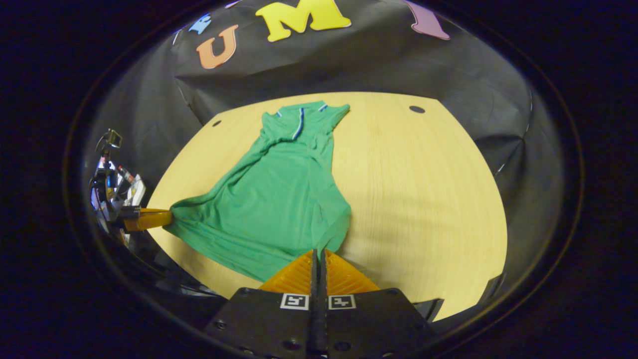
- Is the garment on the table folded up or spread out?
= It is spread out across the table, with a few wrinkles.
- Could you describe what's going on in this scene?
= A green garment is laid out on a pale wooden table, with a gripper with orange fingers in the foreground and another orange gripper finger at the garment's left corner. Behind the table hangs a dark backdrop decorated with big colourful letters. The view is rounded and dark around the edges, as if through a fisheye lens.
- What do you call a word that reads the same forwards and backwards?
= A palindrome
- Pick the nearer of the shirt at column 274, row 199 and the point at column 249, row 264.
= point at column 249, row 264
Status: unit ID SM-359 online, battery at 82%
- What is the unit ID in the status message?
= SM-359
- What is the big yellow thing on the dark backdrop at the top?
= A letter M
